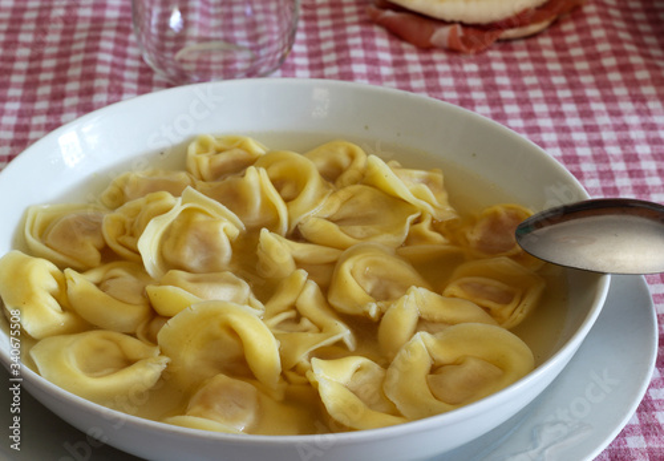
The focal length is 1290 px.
Q: What's the depth to the yellow pasta piece at <241, 409>, in millimetres? Roughly is fine.
A: 416 millimetres
Q: What's the depth to the point at <497, 141>, in millimetres? Roughly is fine.
A: 528 millimetres
Q: What's the depth to the point at <558, 177>, in millimetres? Roughly is fine.
A: 498 millimetres
Q: What's the depth to the point at <73, 298>, in millimetres? Roughly is fine.
A: 462 millimetres
Q: What's the depth to the point at <587, 266>, in millimetres? Roughly is fine.
A: 451 millimetres
Q: The yellow pasta piece at <241, 409> and the point at <73, 298>: distance, in millimetres? Roughly is fine.
A: 86 millimetres
